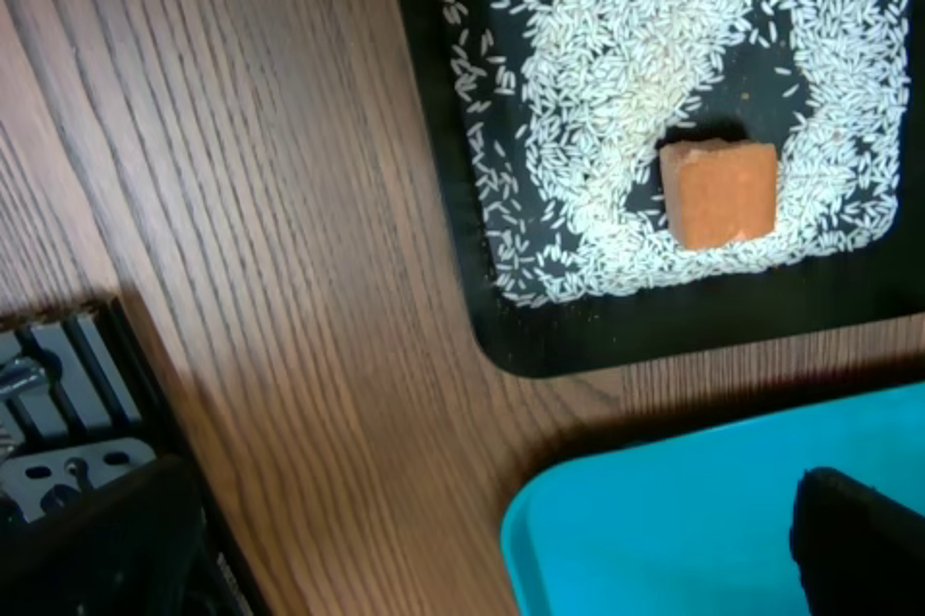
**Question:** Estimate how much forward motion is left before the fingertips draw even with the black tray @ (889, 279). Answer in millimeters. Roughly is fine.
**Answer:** approximately 164 millimeters

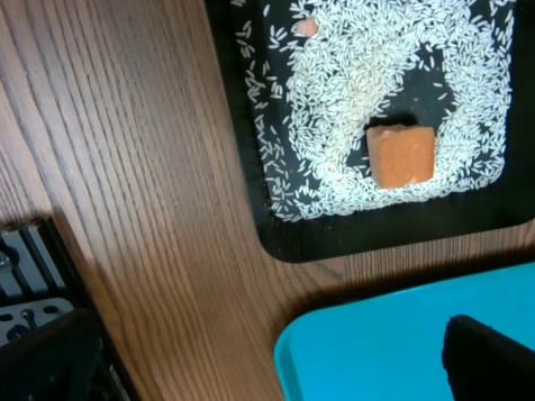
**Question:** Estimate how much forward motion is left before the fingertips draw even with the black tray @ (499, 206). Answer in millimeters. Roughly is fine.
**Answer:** approximately 164 millimeters

